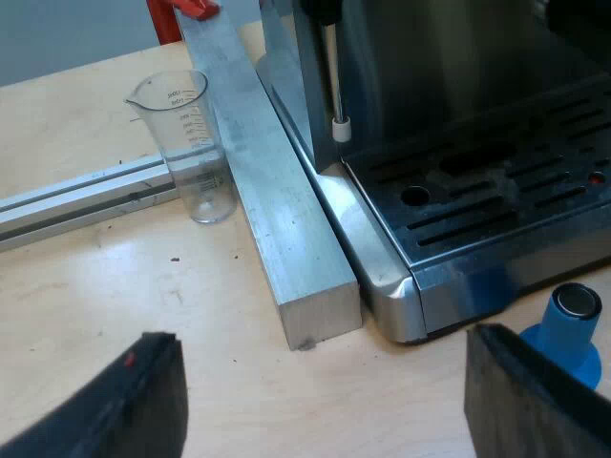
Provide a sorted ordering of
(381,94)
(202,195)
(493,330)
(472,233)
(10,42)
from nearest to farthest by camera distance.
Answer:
(493,330)
(472,233)
(381,94)
(202,195)
(10,42)

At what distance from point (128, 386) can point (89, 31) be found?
91.6cm

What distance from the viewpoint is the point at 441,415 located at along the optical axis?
0.341 m

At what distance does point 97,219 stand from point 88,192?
0.027m

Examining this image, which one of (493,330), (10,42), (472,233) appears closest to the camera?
(493,330)

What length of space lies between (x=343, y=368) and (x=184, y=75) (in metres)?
0.240

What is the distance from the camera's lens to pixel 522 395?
94mm

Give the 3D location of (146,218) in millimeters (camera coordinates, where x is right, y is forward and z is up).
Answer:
(-140, 488, 22)

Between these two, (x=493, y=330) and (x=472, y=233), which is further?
(x=472, y=233)

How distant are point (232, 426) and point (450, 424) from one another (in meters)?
0.129

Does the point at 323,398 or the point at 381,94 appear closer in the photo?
the point at 323,398

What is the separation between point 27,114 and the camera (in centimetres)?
61.8

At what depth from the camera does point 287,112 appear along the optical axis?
0.470 m

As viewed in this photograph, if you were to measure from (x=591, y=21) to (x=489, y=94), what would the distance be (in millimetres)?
179

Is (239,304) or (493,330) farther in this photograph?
(239,304)

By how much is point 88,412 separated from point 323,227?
0.305m

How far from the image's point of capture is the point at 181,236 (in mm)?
468

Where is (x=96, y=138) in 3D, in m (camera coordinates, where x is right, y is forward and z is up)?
(-0.212, 0.573, 0.103)

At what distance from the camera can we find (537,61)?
1.373 feet

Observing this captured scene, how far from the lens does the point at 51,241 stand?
1.583 ft

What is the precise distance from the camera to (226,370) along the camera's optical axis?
14.94 inches

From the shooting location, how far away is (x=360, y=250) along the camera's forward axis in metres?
0.366

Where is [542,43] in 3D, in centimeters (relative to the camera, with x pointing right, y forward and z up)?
(16.1, 40.9, 14.0)
